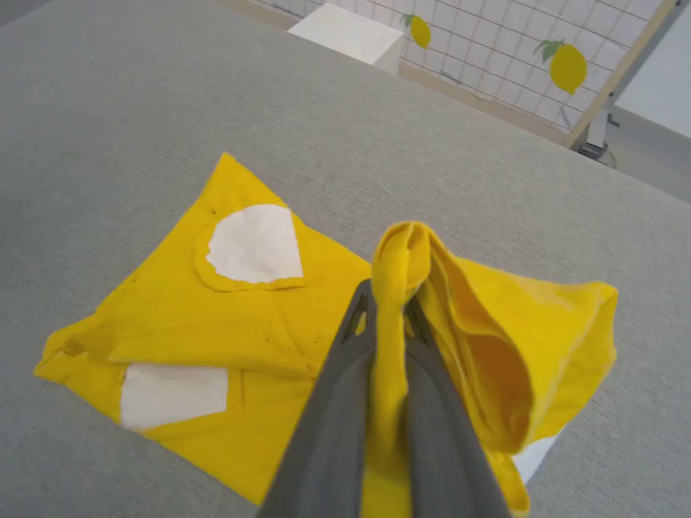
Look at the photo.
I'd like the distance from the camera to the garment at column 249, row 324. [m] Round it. 0.24
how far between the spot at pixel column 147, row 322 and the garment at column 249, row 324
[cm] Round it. 6
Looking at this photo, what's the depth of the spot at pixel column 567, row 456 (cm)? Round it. 21
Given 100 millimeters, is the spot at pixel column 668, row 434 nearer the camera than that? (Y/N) N
